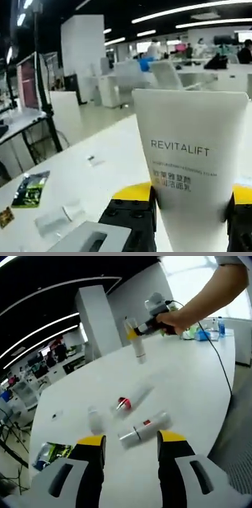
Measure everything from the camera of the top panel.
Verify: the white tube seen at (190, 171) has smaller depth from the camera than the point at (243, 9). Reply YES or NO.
YES.
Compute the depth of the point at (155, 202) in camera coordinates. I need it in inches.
3.9 inches.
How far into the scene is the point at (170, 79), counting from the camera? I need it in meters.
1.791 meters.
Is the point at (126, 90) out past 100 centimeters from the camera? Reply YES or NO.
YES.
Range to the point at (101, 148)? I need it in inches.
23.9 inches.
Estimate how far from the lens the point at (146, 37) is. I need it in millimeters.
5029 millimeters.
